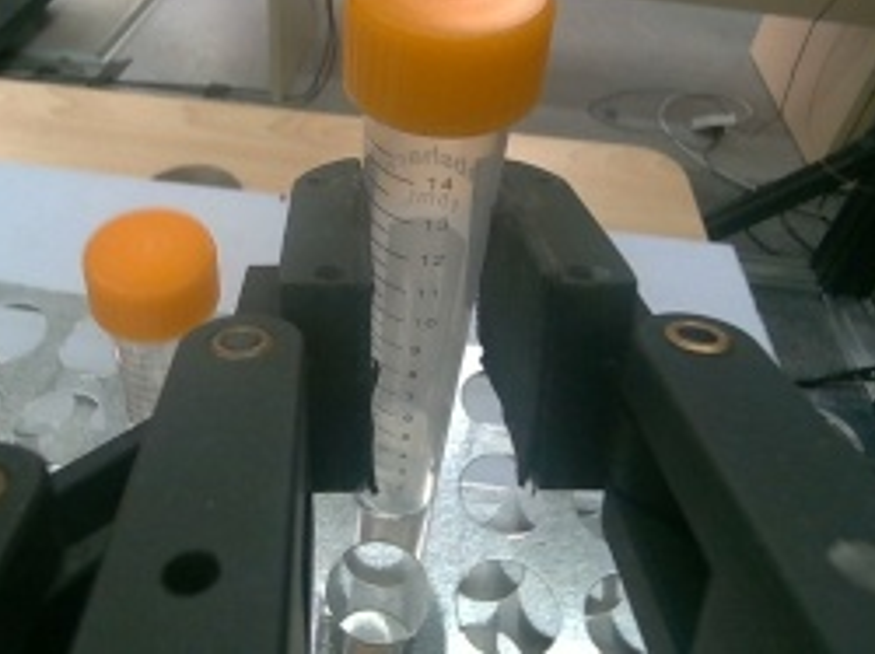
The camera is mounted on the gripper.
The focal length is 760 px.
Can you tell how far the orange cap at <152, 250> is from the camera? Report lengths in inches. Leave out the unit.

4.8

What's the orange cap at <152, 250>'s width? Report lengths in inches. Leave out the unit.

0.8

